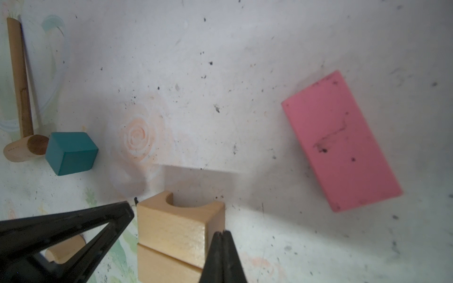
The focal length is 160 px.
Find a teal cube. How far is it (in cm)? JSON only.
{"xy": [71, 152], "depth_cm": 15.5}
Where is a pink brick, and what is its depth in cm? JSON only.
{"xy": [341, 141], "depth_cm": 7.7}
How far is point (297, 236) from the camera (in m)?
0.102
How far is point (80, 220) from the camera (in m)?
0.110
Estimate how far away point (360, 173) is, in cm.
7.5
